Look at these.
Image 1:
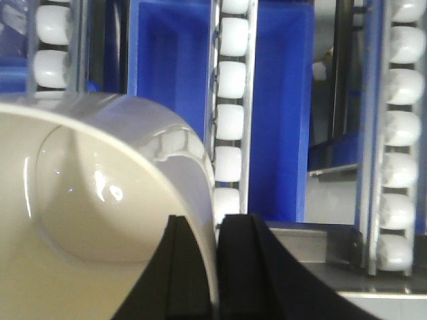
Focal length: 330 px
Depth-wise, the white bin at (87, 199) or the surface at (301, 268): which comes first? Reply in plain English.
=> Checking the white bin at (87, 199) against the surface at (301, 268), the one with less depth is the surface at (301, 268).
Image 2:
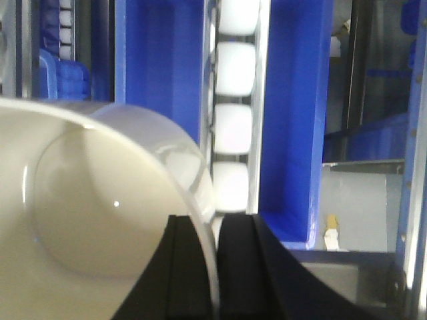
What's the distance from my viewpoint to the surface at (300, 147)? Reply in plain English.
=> By my estimate, the surface at (300, 147) is 59.1 centimetres from the camera.
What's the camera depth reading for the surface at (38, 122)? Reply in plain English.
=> From where the picture was taken, the surface at (38, 122) is about 14.1 centimetres away.
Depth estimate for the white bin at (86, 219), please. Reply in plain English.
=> The camera sees the white bin at (86, 219) at a depth of 16.2 centimetres.
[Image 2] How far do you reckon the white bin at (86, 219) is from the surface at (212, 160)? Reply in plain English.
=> Measured point to point, the white bin at (86, 219) and the surface at (212, 160) are 8.2 centimetres apart.
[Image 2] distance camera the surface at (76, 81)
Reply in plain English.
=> The scene depth at the surface at (76, 81) is 58.5 centimetres.
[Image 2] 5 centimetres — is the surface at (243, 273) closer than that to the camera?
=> no
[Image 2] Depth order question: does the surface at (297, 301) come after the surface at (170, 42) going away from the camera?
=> no
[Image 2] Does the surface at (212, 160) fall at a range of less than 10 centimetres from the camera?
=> no
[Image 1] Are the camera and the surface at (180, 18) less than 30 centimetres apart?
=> no
